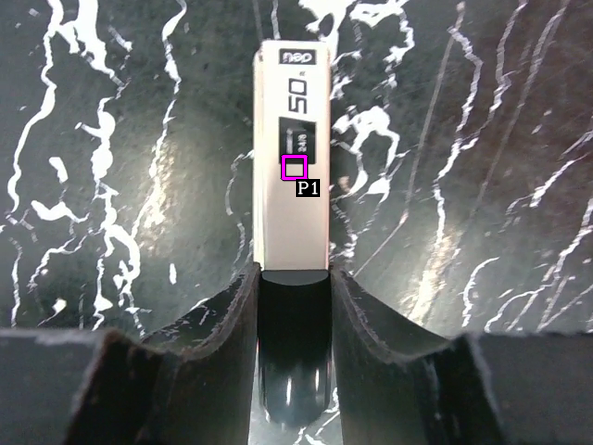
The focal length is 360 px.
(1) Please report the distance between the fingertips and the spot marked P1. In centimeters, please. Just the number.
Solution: 4
